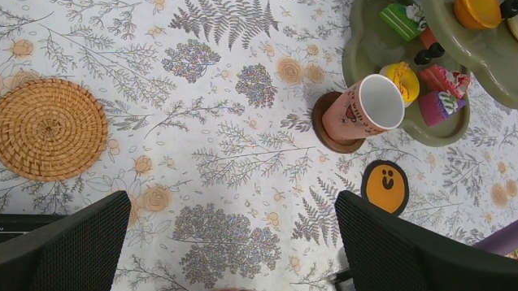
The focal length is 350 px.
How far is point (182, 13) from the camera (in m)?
0.442
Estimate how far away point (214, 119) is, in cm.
42.4
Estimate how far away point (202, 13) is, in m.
0.453
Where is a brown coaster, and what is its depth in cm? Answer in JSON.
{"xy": [348, 147], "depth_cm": 48.2}
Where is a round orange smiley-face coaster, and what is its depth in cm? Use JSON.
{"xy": [385, 179], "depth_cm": 50.2}
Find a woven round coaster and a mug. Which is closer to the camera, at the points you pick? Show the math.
Woven round coaster: at (46, 124), depth ≈ 34.8 cm
Mug: at (358, 122), depth ≈ 40.3 cm
Depths: 34.8 < 40.3
Closer to the camera: woven round coaster
